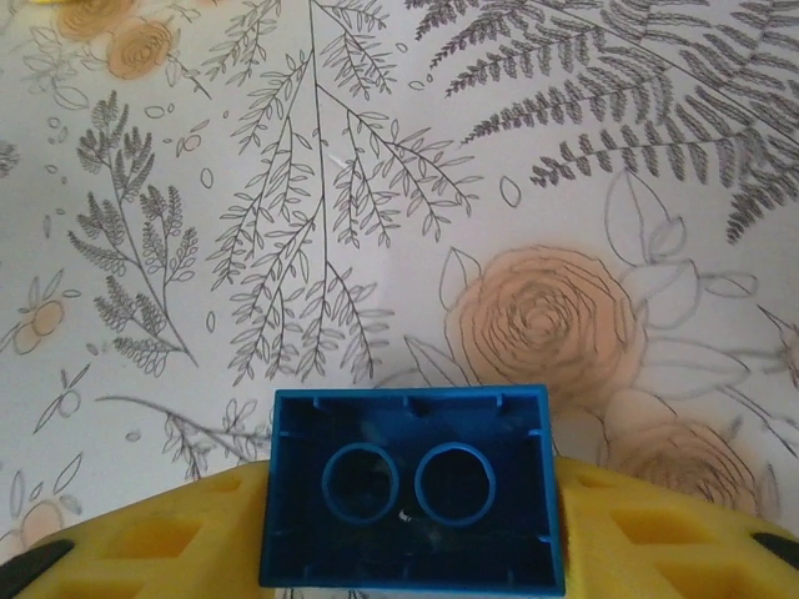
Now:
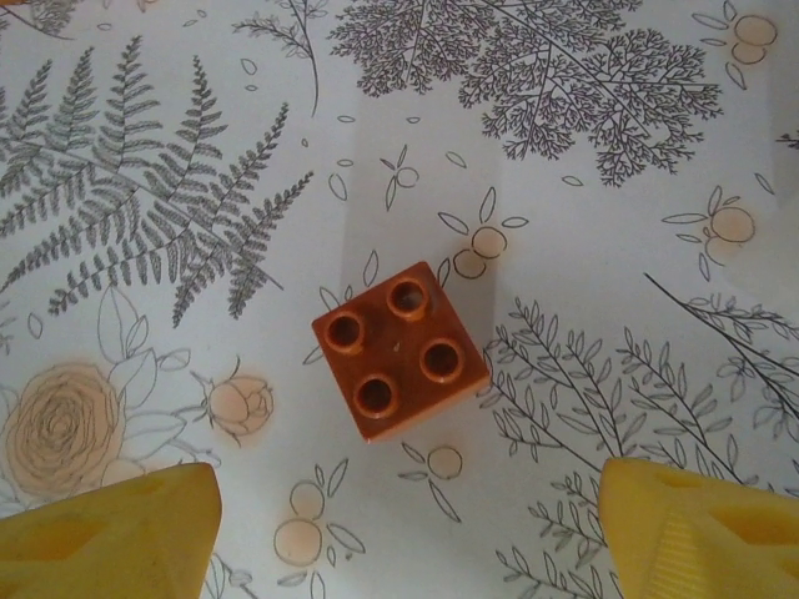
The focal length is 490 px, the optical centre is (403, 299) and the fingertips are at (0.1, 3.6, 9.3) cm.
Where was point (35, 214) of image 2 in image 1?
[516, 68]
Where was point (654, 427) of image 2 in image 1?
out of view
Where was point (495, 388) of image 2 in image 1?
out of view
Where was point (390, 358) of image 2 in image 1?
out of view
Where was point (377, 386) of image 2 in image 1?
out of view
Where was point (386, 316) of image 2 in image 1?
out of view
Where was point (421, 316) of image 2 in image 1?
out of view
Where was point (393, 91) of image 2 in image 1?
out of view
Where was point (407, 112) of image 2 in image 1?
out of view
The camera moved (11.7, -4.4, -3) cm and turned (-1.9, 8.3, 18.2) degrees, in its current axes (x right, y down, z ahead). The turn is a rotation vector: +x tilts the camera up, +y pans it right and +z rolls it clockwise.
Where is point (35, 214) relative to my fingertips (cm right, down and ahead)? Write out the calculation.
Match in image 1: (516, 68)
Lens distortion: small
With the camera's turn undone = (516, 68) rotated by (1.9, -8.3, -18.2) degrees = (366, 38)
Shift in x = 366 - 35 = 331 px
Pixels from centre = 366 - 403 = -37 px
Depth = (focal length * move right - pixels from centre * move ahead) / shift = (490 * 11.7 - (-37) * (-3)) / 331 = (5733 - 111) / 331 = 5622 / 331 = 17.0 cm
Right of the camera ≈ -13.0 cm
Down from the camera ≈ -3.0 cm
Offset = (right, down, depth) - fingertips = (-13.0, -3.0, 17.0) - (0.1, 3.6, 9.3) = (-13.1, -6.6, 7.7) cm
Between the fingers? no
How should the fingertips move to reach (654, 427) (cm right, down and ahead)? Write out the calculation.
Match in image 1: out of view, so can't triangulate
Estimated depth ≈ 11.4 cm
Right of the camera = (x - centre x) * depth / focal length = (654 - 403) * 11.4 / 490 = 5.8 cm
Down from the camera = (y - centre y) * depth / focal length = (427 - 299) * 11.4 / 490 = 3.0 cm
Offset = (right, down, depth) - fingertips = (5.8, 3.0, 11.4) - (0.1, 3.6, 9.3) = (5.7, -0.6, 2.1) cm
Between the fingers? no
